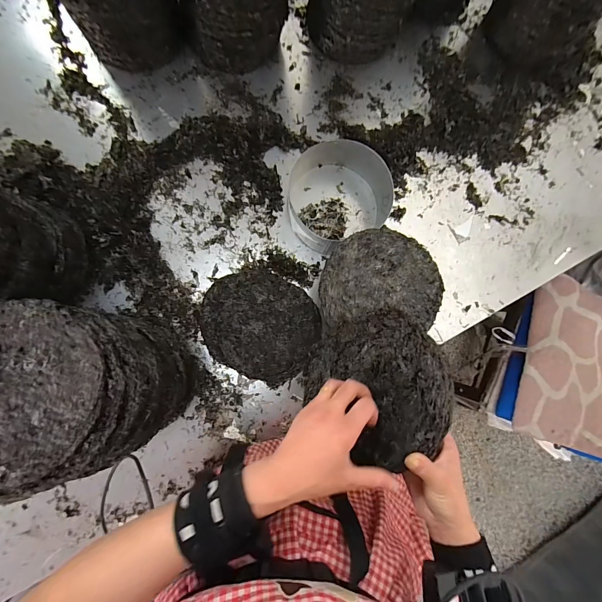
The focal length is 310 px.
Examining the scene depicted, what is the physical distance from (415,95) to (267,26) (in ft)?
1.157

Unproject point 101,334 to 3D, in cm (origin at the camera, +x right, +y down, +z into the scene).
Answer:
(-23.9, 4.0, 37.2)

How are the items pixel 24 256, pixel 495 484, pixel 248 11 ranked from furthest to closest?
pixel 495 484
pixel 248 11
pixel 24 256

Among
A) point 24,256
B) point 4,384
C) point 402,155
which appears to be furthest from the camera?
point 402,155

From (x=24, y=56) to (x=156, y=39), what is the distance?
28.2 cm

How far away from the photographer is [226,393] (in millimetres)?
602

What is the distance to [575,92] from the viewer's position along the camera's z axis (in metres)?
0.749

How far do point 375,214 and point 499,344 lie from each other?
2.052 feet

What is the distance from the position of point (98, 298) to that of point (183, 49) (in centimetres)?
55.9

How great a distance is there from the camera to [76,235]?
56.9 centimetres

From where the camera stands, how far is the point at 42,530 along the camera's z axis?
1.783ft

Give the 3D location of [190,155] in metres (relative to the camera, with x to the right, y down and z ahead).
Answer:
(-0.230, -0.301, 0.643)

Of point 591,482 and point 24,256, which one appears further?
point 591,482

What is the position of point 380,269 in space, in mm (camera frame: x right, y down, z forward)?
(130, -52, 508)

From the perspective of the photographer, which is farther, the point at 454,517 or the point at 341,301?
the point at 341,301

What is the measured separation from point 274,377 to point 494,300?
1.638 feet

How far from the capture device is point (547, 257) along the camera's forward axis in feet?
2.301

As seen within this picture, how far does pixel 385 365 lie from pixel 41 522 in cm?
65.7

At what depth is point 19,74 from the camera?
0.624m

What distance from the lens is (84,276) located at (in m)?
0.579

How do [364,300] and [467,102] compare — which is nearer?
[364,300]

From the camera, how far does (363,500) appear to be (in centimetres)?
44.1

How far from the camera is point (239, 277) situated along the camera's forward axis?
0.620m
